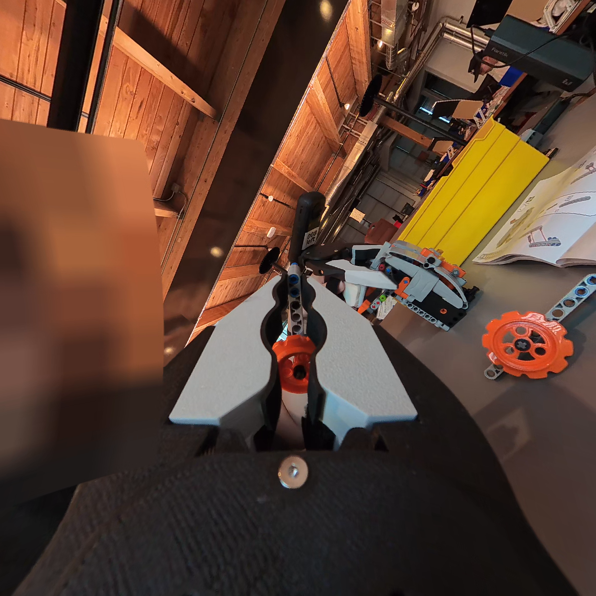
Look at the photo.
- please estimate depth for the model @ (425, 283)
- Around 28.5 centimetres.
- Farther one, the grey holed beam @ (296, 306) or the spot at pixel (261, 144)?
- The spot at pixel (261, 144).
